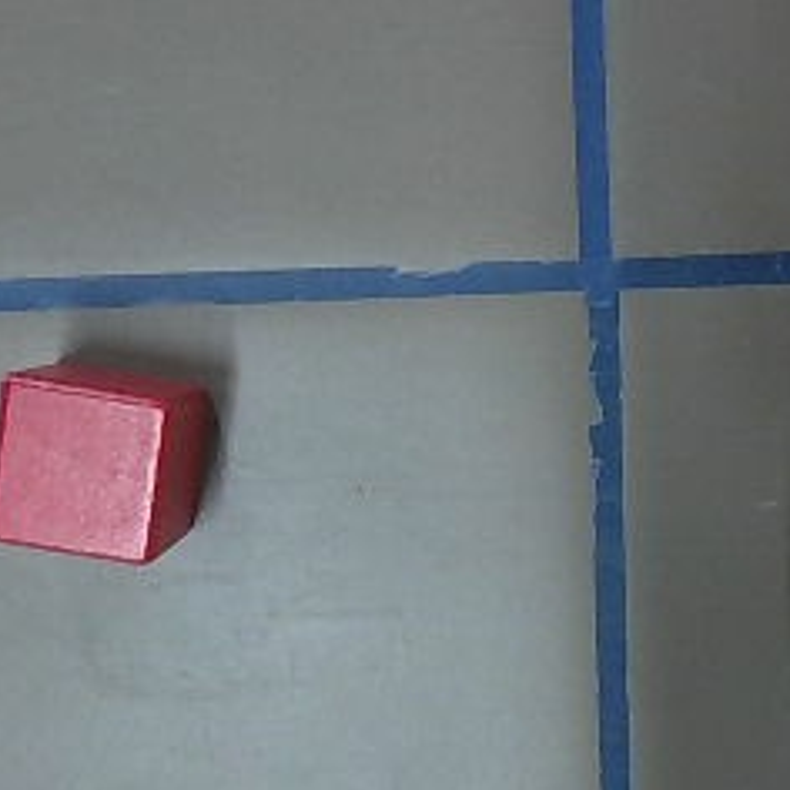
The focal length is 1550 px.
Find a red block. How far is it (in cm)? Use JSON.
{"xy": [102, 453], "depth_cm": 44.0}
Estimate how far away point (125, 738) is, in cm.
50.4
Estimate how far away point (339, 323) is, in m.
0.48
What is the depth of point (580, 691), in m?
0.50
